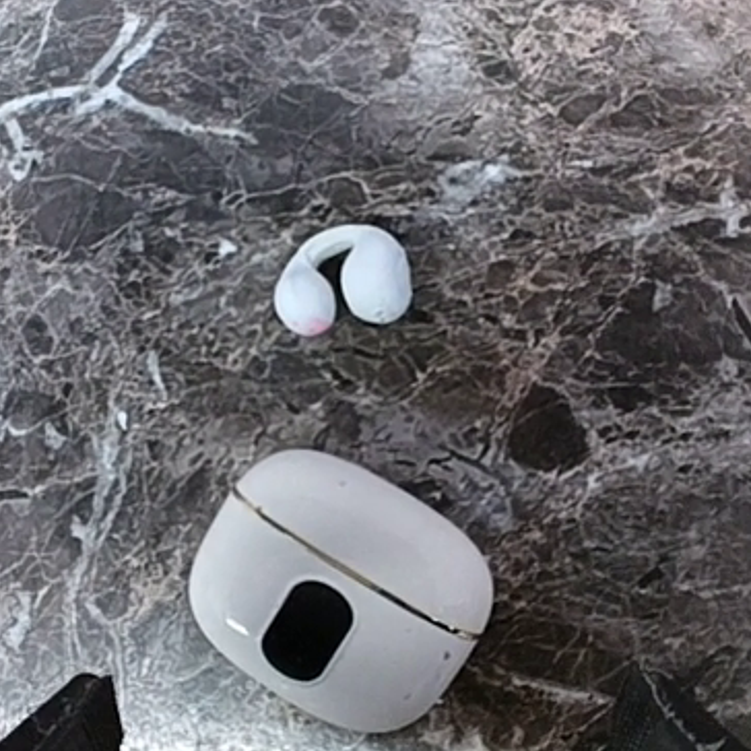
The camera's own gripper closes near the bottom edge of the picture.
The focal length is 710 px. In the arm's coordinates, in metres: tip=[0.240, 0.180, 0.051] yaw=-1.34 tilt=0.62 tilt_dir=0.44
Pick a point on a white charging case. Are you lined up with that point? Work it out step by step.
White charging case: pixel (345, 595)
Where the gripper would land if it went straight down: (384, 680)
Error right in the picture ≈ -0.007 m
Error up in the picture ≈ 0.015 m
Picture right, in the arm's axes = (cos(yaw), sin(yaw)) = (cos(-1.34), sin(-1.34)) = (0.229, -0.973)
Picture up, in the arm's axes = (-sin(yaw), cos(yaw)) = (0.973, 0.229)
Move = error right × picture right + error up × picture up = -0.007 × (0.229, -0.973) + 0.015 × (0.973, 0.229) = (0.013, 0.010) m
New position = tip + move = (0.240, 0.180) + (0.013, 0.010) = (0.253, 0.190) m
Length of the move = √(0.013² + 0.010²) = 0.016 m
Lined up (within 0.02 m)? 0.016 < 0.02, so yes
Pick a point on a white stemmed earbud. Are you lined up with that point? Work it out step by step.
White stemmed earbud: pixel (376, 275)
Where the gripper would land if it went straight down: (384, 680)
Error right in the picture ≈ -0.003 m
Error up in the picture ≈ 0.074 m
Picture right, in the arm's axes = (cos(yaw), sin(yaw)) = (cos(-1.34), sin(-1.34)) = (0.229, -0.973)
Picture up, in the arm's axes = (-sin(yaw), cos(yaw)) = (0.973, 0.229)
Move = error right × picture right + error up × picture up = -0.003 × (0.229, -0.973) + 0.074 × (0.973, 0.229) = (0.071, 0.020) m
New position = tip + move = (0.240, 0.180) + (0.071, 0.020) = (0.311, 0.200) m
Length of the move = √(0.071² + 0.020²) = 0.074 m
Lined up (within 0.02 m)? 0.074 ≥ 0.02, so no
